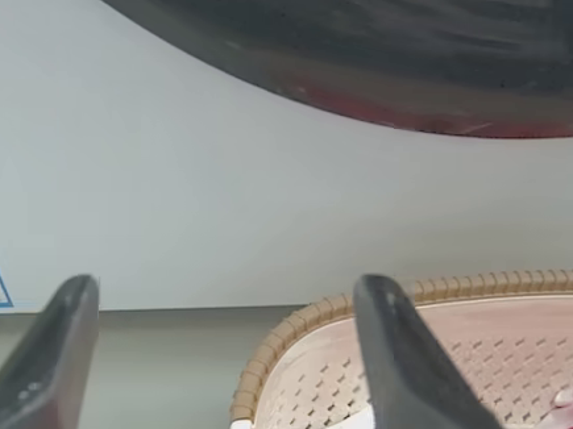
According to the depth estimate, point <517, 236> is 38.8 centimetres from the camera.
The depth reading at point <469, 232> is 38.1 centimetres.
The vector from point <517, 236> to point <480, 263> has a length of 3.2 centimetres.
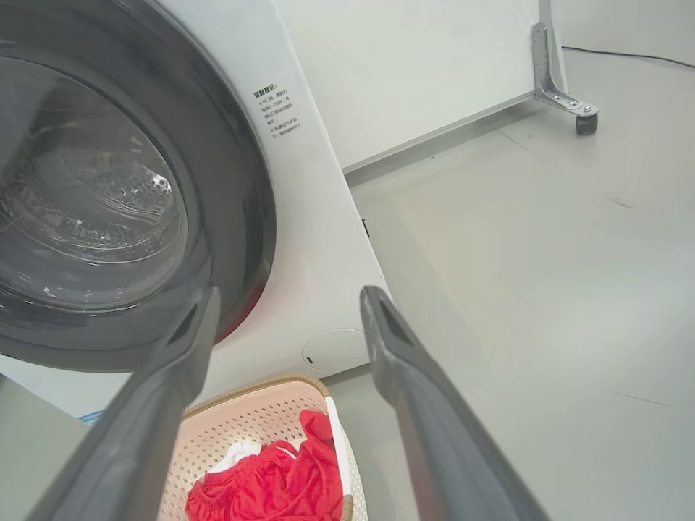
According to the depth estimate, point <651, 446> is 42.3 centimetres from the camera.
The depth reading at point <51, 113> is 33.2 centimetres.
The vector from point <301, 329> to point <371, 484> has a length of 23.4 centimetres.
